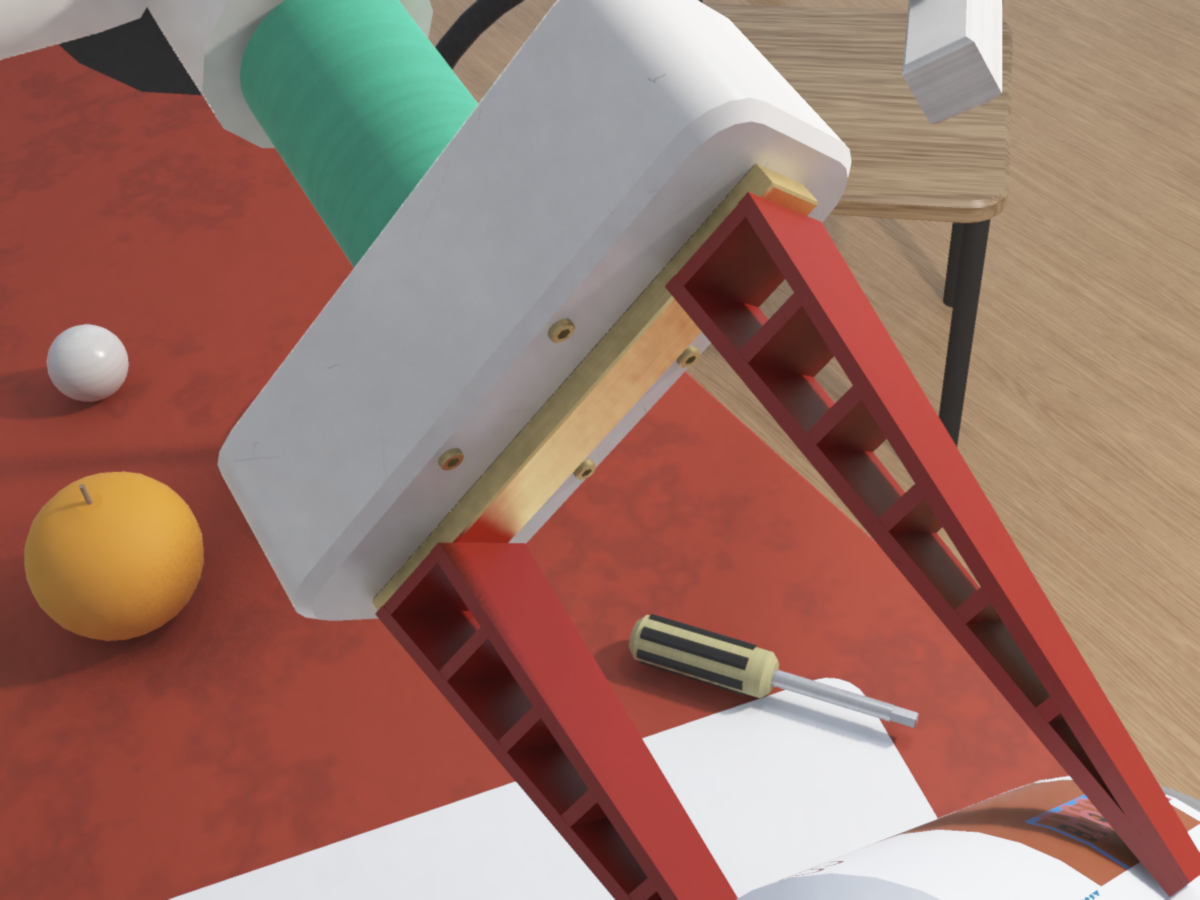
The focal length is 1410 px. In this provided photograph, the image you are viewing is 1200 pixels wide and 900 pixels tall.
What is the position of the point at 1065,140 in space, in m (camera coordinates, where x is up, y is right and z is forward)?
(0.522, 0.785, 2.379)

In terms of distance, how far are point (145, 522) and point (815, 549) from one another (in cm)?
29.0

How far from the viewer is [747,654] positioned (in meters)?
0.570

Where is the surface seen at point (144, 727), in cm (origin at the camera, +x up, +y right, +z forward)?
(-11.6, -19.1, 59.2)

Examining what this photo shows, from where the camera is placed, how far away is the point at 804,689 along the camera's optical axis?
0.565 m

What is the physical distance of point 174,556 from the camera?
597 mm

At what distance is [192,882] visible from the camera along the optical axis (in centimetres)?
54.0

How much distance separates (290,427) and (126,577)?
0.336m

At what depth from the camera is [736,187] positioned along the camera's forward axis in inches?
9.68

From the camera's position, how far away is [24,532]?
678 millimetres

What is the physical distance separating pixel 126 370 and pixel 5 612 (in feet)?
0.490

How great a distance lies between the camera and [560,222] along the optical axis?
24.3 cm

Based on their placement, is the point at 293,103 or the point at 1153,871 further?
the point at 293,103

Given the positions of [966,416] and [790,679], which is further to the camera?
[966,416]

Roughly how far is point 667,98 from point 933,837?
0.123 meters

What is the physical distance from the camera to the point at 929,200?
1.527 m

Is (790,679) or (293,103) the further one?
(790,679)
